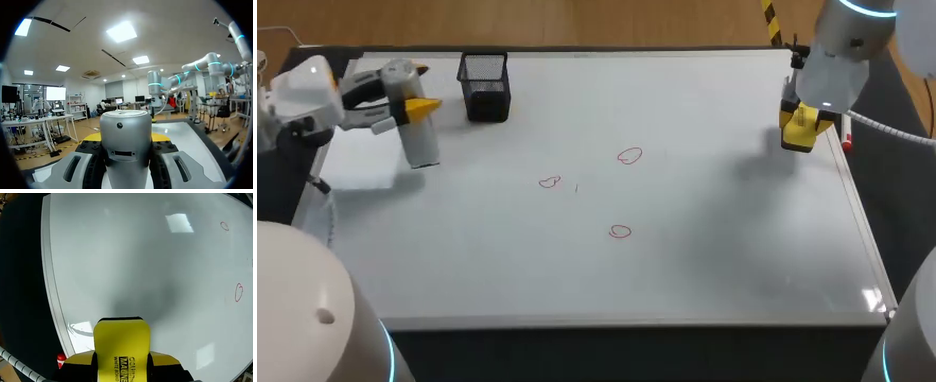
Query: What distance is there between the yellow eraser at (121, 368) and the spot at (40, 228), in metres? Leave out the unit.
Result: 0.24
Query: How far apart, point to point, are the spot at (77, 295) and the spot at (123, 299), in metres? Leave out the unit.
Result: 0.06
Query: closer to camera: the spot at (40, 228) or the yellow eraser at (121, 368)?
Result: yellow eraser at (121, 368)
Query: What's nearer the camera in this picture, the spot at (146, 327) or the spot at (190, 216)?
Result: spot at (146, 327)
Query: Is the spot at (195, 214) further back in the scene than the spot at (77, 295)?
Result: Yes
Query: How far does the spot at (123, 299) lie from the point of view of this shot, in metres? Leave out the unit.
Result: 0.17
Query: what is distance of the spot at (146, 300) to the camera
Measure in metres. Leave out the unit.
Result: 0.17
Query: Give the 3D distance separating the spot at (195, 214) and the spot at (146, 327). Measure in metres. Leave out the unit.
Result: 0.25
